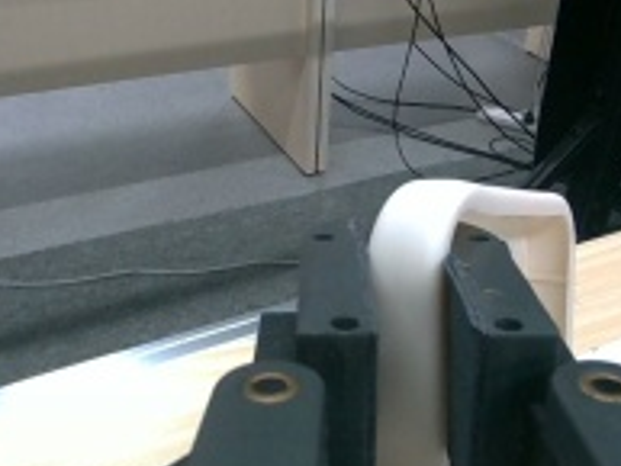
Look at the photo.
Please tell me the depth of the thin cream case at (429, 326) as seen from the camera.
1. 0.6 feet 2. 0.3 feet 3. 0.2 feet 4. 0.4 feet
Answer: 2
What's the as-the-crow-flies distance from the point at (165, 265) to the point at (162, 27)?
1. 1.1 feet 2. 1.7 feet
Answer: 2
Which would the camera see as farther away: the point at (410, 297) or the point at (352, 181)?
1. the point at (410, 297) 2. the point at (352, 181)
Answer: 2
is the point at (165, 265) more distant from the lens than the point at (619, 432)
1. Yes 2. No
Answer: 1
